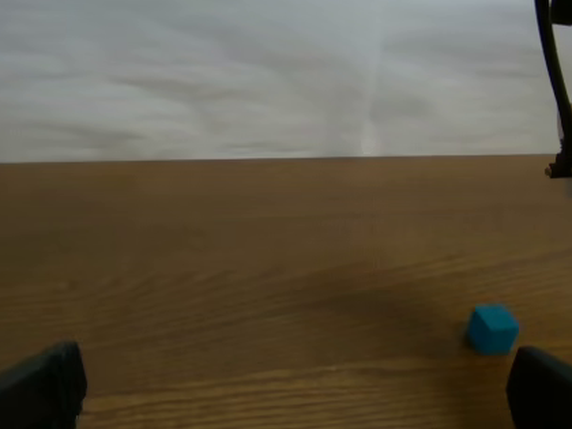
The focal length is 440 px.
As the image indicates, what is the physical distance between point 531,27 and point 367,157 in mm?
294

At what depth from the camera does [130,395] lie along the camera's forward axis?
0.964 ft

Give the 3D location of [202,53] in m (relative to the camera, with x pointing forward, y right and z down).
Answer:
(0.563, -0.107, -0.206)

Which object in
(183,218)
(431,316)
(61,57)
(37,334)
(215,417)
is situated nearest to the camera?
(215,417)

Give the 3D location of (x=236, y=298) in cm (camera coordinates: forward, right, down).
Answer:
(38.3, -4.3, 7.3)

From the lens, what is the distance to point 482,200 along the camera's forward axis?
576 millimetres

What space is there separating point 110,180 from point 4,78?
17.3 centimetres

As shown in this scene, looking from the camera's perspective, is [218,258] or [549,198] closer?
[218,258]

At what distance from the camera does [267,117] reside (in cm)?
62.3

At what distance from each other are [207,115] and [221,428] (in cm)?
43.1

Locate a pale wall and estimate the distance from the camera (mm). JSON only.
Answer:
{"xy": [206, 57], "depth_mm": 567}

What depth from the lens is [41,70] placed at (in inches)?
21.15

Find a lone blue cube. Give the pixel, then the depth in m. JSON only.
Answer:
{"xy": [492, 330], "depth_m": 0.331}

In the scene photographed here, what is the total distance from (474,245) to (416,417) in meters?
0.245

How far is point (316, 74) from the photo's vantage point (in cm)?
60.2

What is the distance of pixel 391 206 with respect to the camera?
54.5 centimetres

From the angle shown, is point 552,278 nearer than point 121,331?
No

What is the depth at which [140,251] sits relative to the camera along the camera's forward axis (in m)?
0.434

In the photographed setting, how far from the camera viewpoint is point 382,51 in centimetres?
60.0
